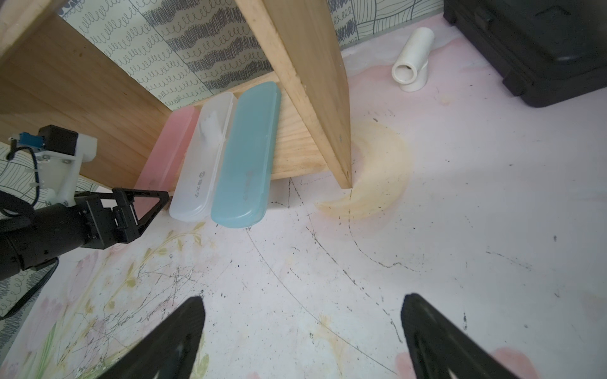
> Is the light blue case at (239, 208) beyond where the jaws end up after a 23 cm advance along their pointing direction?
No.
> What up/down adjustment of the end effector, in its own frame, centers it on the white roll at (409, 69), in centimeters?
up by 9.1
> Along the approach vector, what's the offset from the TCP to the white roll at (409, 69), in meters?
0.259
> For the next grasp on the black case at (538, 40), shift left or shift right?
right
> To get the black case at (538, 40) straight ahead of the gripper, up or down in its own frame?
up
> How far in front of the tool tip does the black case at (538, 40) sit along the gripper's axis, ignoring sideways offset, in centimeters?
18.3
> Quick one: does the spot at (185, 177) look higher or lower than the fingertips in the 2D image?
Higher.
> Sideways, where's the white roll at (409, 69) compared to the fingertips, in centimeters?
right by 14.5
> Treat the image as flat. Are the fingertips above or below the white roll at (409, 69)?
Below.
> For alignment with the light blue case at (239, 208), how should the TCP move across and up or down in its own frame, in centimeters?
left by 7.4, then down by 4.6
